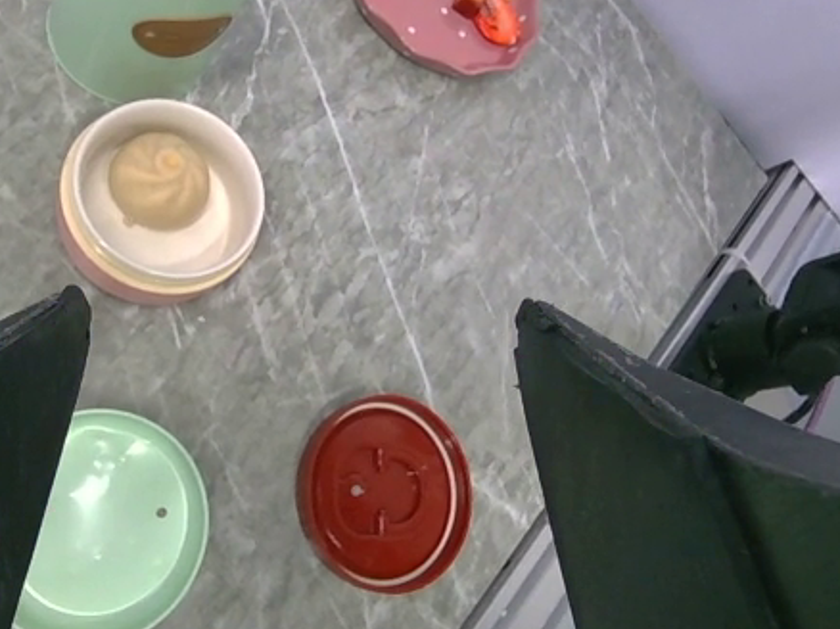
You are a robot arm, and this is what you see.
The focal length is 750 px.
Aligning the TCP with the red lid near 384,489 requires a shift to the right.
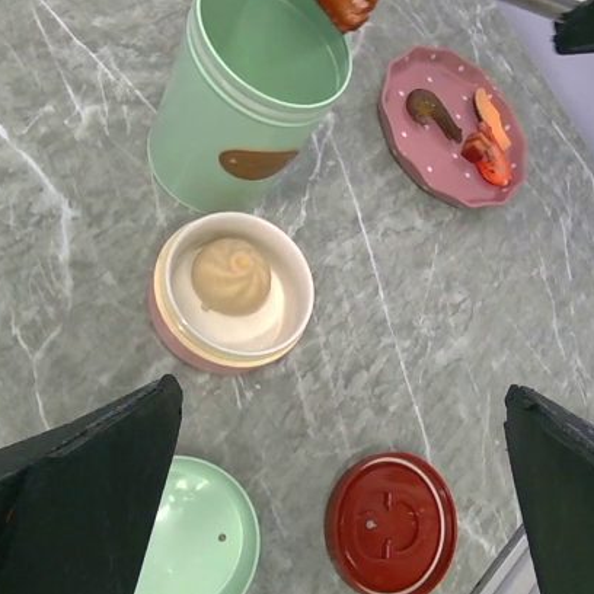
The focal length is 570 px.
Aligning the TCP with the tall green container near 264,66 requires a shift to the left.
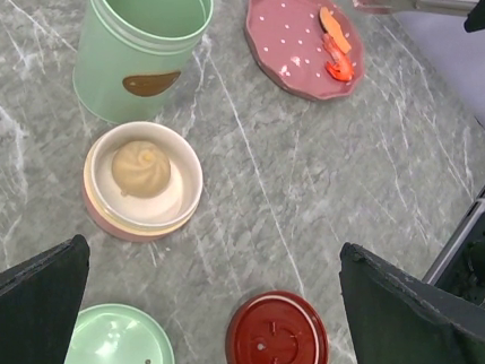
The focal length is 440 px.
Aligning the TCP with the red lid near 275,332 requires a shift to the right.
